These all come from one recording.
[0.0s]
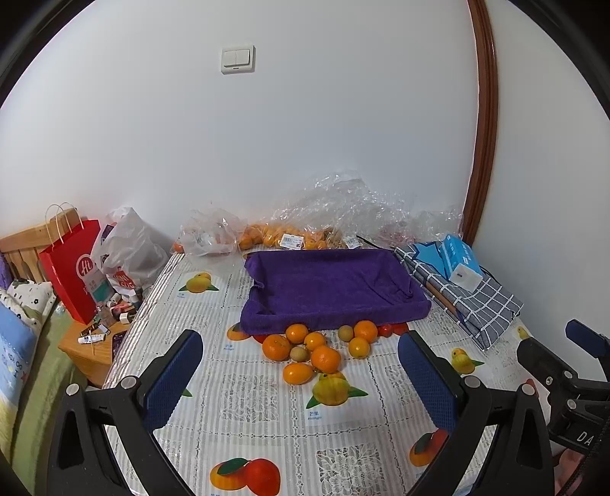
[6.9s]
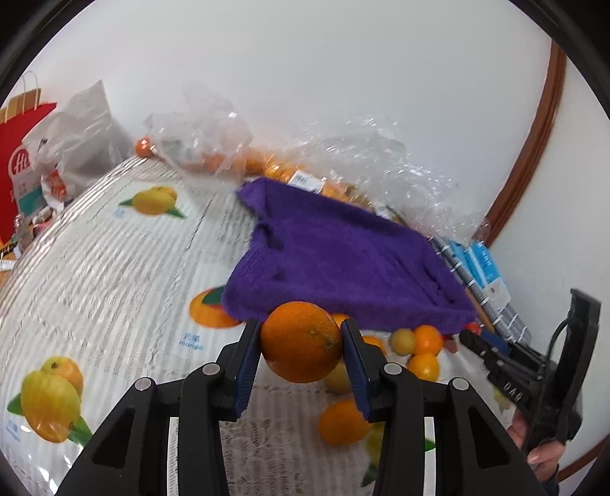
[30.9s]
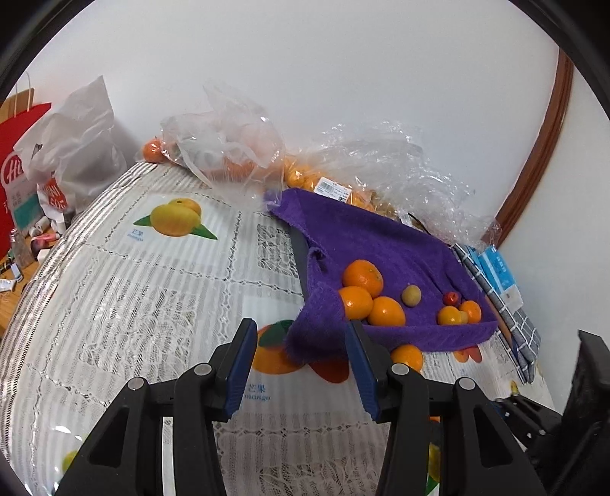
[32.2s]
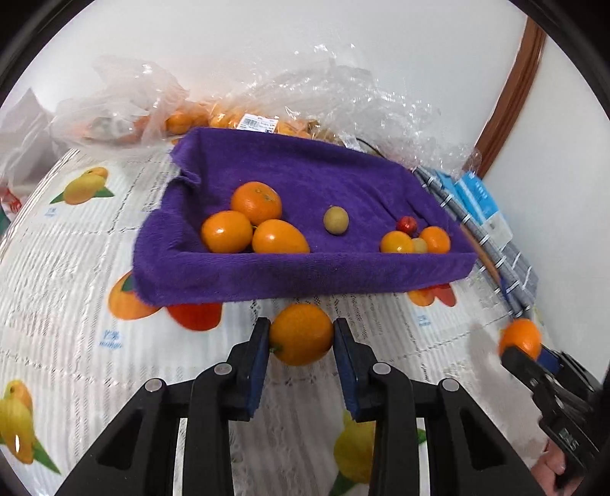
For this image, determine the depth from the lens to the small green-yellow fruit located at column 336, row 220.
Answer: about 20.4 centimetres
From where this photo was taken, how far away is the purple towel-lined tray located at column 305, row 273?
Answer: about 14.7 centimetres
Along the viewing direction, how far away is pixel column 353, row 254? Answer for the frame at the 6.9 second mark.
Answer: about 31.1 centimetres
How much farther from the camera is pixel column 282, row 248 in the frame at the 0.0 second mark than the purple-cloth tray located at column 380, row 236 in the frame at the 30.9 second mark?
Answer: 24.9 centimetres
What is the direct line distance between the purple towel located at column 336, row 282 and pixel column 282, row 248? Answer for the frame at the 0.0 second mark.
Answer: about 18.6 centimetres
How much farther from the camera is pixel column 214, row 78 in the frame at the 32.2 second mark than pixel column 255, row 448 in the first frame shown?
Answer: 8.4 centimetres
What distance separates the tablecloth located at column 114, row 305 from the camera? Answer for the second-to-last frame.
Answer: about 12.7 centimetres
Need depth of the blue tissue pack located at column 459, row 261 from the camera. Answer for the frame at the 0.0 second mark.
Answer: about 45.5 centimetres
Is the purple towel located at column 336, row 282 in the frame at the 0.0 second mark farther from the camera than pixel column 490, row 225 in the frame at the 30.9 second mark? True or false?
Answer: false
